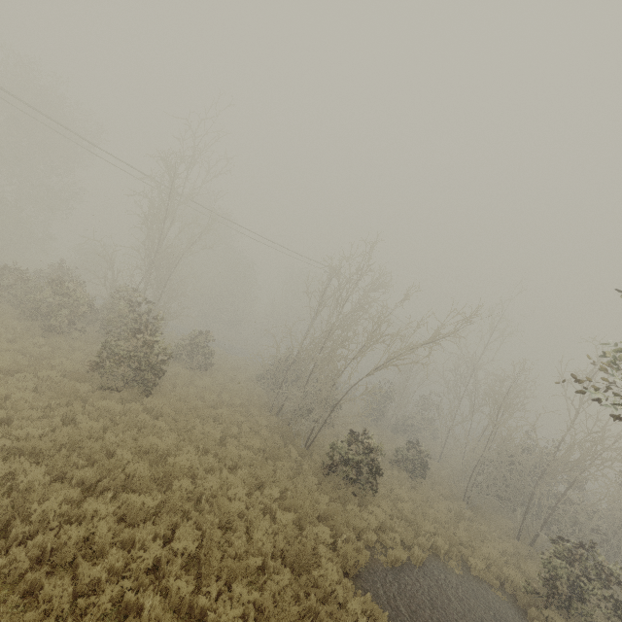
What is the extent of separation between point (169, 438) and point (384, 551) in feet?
26.2

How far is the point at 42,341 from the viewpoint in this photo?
13.6 meters

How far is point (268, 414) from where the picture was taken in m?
18.2

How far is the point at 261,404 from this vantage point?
64.9 feet

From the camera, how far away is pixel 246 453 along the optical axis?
1181 centimetres

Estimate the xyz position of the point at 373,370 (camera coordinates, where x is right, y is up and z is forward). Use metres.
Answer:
(2.78, -2.65, 13.80)

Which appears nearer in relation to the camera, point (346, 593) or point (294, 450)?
point (346, 593)

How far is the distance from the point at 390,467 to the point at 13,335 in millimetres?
19699

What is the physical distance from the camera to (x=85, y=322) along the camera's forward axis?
19.8 meters

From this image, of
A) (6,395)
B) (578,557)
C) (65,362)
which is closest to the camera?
(6,395)

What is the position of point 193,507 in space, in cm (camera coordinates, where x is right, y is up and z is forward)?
(-316, -531, 839)

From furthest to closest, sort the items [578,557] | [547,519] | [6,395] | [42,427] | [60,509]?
1. [547,519]
2. [578,557]
3. [6,395]
4. [42,427]
5. [60,509]

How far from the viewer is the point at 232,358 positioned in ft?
102

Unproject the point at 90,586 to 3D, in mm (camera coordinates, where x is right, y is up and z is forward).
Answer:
(-3727, -4665, 5266)

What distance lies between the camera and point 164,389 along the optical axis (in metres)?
14.3

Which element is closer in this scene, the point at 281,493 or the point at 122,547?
the point at 122,547

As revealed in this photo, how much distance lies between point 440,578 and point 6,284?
78.3 feet

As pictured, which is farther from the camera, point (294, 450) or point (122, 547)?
point (294, 450)

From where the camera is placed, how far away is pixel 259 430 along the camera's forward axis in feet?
49.3

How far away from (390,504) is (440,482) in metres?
8.10

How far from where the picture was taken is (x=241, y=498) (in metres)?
8.95

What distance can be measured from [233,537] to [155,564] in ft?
6.26
